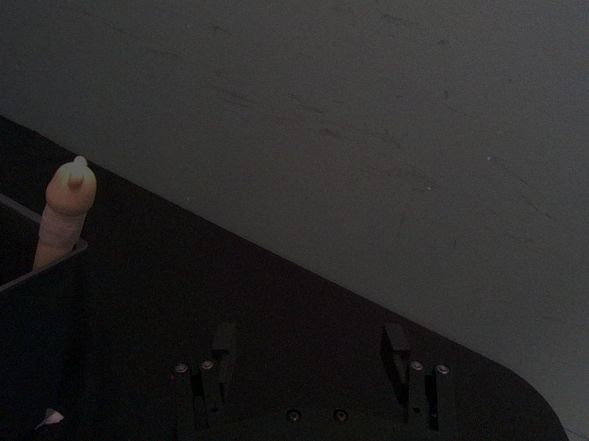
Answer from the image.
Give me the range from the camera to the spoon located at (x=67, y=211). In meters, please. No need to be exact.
Approximately 0.14 m.
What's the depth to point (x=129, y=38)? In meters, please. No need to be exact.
I'd estimate 0.42 m.
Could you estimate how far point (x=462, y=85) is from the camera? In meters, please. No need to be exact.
It's roughly 0.34 m from the lens.
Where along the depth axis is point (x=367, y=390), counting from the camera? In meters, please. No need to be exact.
Maybe 0.31 m.
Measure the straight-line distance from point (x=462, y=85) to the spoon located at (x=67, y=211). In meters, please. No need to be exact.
That's roughly 0.34 m.
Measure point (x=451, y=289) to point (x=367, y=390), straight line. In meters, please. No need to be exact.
roughly 0.17 m
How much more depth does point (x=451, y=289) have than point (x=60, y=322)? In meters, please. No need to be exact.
Estimated 0.24 m.
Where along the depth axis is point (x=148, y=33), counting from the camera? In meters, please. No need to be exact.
I'd say 0.41 m.
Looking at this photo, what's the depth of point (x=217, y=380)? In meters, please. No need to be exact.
I'd estimate 0.13 m.
